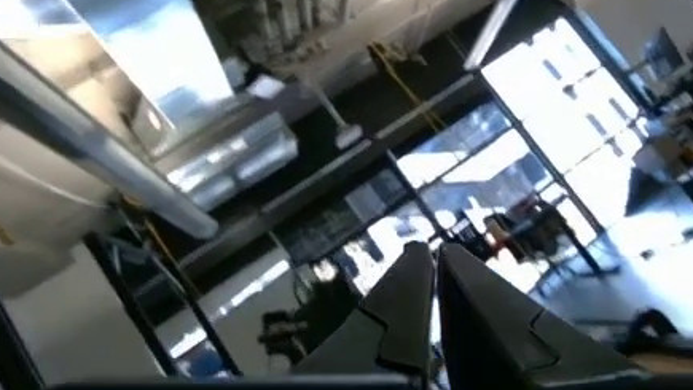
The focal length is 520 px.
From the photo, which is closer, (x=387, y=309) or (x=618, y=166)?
(x=387, y=309)

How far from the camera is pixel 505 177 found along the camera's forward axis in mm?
4820

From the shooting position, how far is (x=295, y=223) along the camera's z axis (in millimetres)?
4781

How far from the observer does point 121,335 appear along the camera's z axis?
13.083 ft

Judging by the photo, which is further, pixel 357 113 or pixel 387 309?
pixel 357 113

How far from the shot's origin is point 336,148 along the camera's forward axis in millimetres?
4865

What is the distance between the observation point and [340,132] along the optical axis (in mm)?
4893

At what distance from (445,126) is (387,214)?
102.9 cm

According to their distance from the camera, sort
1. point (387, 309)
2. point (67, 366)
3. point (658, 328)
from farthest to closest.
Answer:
point (67, 366) → point (658, 328) → point (387, 309)

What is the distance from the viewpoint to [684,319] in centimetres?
293.5

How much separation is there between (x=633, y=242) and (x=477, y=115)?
1.903 m

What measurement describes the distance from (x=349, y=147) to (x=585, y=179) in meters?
2.265

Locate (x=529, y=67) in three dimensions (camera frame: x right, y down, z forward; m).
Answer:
(1.814, -1.262, 4.920)

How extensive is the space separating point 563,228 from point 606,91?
1.392m

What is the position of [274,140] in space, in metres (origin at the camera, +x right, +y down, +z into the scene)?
(-0.597, -0.462, 4.451)

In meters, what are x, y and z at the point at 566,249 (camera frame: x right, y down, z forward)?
(2.070, 0.510, 4.673)

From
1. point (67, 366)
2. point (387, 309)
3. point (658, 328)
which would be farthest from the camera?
point (67, 366)

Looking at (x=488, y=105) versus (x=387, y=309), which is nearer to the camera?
(x=387, y=309)

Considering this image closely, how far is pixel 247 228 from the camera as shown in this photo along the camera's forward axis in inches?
186.17

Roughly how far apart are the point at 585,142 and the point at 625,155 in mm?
382

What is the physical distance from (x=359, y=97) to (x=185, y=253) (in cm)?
215.5

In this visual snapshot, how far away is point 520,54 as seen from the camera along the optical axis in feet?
16.259

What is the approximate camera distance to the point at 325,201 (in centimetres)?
483.3
